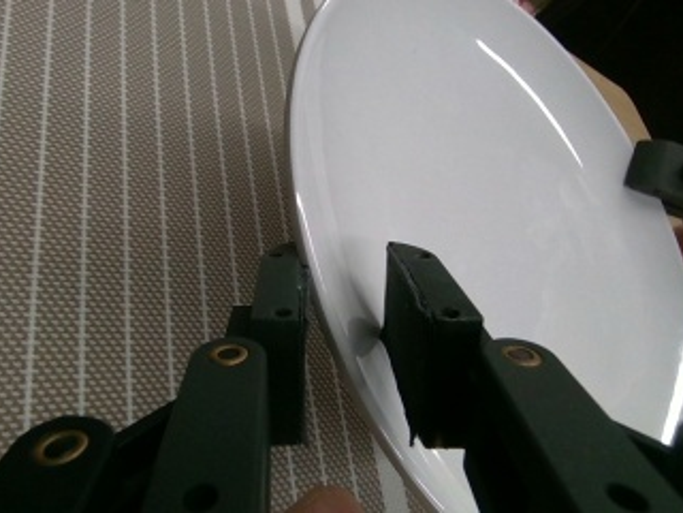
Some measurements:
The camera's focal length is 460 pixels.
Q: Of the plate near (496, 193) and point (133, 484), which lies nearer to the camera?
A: point (133, 484)
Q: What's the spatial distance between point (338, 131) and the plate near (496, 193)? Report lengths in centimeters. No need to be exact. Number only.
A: 8
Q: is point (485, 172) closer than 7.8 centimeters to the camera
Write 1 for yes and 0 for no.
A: 0
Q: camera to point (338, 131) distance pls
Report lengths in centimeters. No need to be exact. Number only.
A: 13
